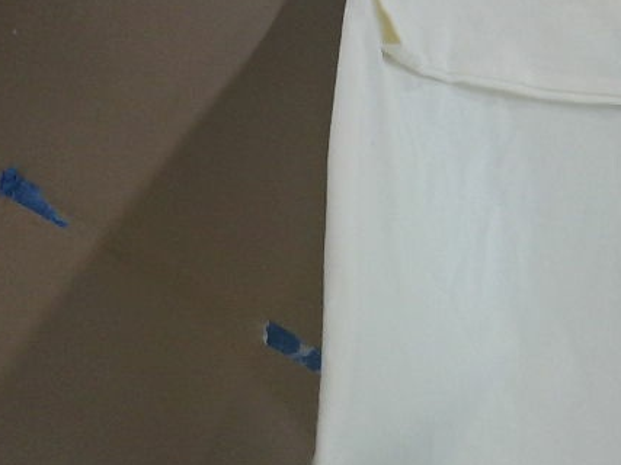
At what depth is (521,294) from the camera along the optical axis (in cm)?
33.7

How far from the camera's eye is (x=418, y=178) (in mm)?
318

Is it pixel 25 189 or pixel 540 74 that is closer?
pixel 25 189

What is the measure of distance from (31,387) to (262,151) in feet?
0.47

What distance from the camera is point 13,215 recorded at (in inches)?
10.79

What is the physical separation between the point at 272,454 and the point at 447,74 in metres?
0.19

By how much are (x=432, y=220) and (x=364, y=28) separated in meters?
0.10

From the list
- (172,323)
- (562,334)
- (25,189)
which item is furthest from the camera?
(562,334)

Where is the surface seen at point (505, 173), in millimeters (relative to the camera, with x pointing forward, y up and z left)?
(334, 29, -94)

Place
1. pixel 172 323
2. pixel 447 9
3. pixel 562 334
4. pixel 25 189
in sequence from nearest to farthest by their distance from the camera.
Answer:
pixel 25 189 → pixel 172 323 → pixel 447 9 → pixel 562 334

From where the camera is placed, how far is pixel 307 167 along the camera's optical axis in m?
0.31

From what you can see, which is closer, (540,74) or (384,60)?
(384,60)

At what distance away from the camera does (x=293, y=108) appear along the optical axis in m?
0.31

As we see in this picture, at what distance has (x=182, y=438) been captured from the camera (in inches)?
11.86

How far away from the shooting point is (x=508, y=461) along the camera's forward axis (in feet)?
1.10

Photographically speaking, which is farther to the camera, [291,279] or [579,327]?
[579,327]

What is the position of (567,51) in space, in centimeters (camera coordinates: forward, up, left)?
(34.2, 9.0, -12.8)

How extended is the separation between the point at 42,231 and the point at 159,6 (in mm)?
110

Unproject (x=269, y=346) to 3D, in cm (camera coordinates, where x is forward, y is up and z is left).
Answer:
(31.0, -5.2, 1.9)

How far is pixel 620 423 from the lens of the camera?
357mm

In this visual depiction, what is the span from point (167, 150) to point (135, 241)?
0.04 meters

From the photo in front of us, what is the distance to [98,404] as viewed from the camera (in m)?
0.29

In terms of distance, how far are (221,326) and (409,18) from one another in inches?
6.59
